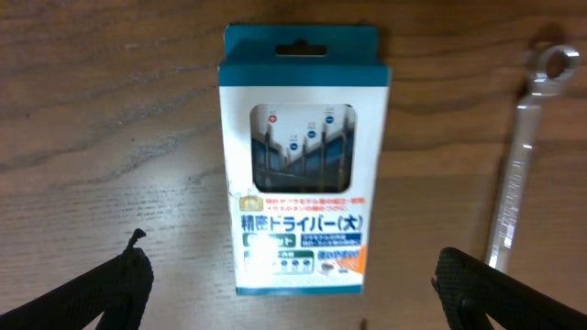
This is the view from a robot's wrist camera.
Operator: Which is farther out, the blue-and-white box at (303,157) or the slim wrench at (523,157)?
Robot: I think the slim wrench.
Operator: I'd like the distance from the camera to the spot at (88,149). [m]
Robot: It's roughly 0.162 meters from the lens.
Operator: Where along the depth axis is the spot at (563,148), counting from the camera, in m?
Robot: Roughly 0.172 meters from the viewpoint.
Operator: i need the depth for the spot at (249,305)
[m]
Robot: About 0.207 meters.
